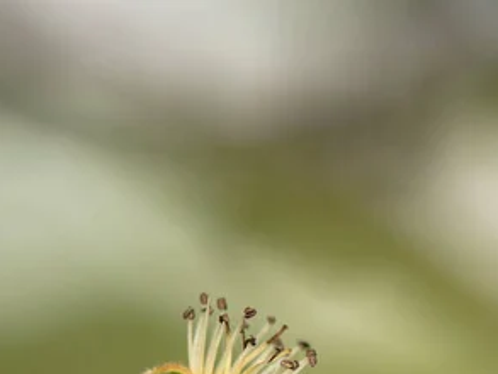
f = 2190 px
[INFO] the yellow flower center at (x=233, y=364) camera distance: 5.5 in
